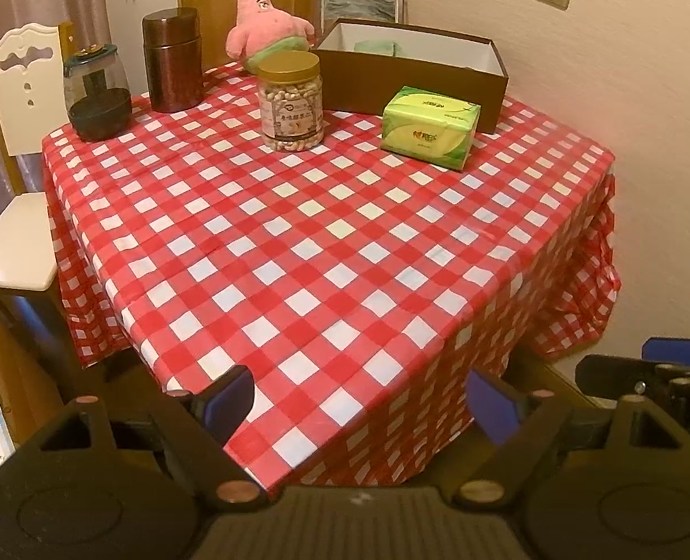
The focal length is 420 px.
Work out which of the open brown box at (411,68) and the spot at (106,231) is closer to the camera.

the spot at (106,231)

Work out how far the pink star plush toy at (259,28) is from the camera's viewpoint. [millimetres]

about 740mm

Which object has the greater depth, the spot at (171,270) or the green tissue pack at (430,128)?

the green tissue pack at (430,128)

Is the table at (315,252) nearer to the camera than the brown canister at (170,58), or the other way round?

the table

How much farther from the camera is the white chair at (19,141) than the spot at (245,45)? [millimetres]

about 192mm

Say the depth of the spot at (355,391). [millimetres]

about 363mm

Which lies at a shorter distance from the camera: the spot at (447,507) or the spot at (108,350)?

the spot at (447,507)

